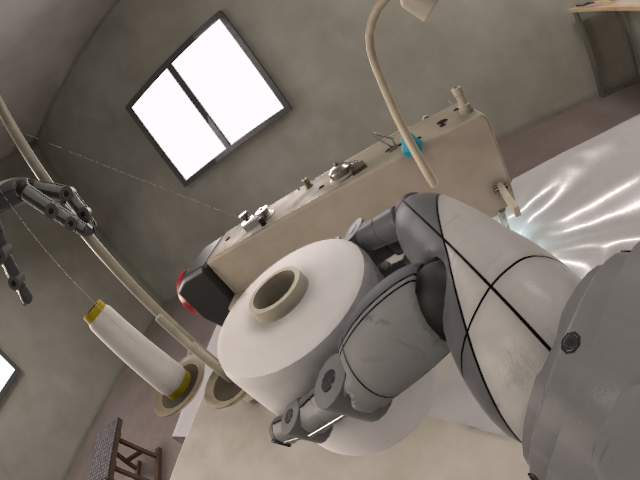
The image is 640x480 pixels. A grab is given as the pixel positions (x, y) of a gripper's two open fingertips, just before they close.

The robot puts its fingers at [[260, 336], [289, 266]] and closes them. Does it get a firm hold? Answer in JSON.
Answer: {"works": true}

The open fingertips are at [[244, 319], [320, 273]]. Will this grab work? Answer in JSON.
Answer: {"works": true}

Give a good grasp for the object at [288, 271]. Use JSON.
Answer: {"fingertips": [[241, 331], [319, 261]]}

